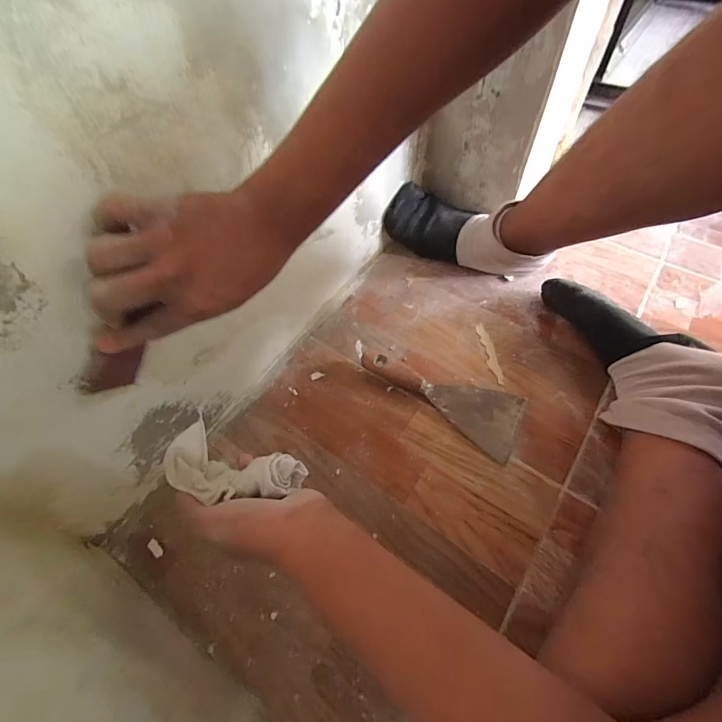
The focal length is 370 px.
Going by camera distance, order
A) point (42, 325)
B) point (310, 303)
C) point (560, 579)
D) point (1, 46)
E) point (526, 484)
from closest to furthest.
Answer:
point (1, 46), point (42, 325), point (560, 579), point (526, 484), point (310, 303)

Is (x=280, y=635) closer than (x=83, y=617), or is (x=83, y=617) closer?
(x=83, y=617)

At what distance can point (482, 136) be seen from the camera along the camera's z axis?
1.595 feet

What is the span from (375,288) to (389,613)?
0.419m

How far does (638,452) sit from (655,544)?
90 millimetres

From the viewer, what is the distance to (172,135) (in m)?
0.249

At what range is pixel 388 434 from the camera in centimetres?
43.7

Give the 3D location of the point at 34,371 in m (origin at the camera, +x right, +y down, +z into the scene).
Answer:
(-0.219, 0.007, 0.250)

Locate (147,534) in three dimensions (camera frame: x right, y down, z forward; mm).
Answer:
(-224, 182, 390)

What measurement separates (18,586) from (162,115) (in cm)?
31.4

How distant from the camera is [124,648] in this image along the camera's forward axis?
0.853ft

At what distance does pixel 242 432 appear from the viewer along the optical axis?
1.468 feet

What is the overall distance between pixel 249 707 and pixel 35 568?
20.2cm

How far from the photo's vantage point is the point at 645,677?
239mm

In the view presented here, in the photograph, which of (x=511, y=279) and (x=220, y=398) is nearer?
(x=220, y=398)

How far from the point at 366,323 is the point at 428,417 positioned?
0.157 meters

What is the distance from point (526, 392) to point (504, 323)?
4.14 inches

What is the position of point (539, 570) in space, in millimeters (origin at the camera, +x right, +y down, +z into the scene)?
(172, 203, 359)

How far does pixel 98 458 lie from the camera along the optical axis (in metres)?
0.328

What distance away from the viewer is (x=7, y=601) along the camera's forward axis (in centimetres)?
21.7

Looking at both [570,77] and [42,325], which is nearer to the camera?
[42,325]

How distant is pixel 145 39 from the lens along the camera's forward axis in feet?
0.697

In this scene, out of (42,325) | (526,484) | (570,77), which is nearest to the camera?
(42,325)
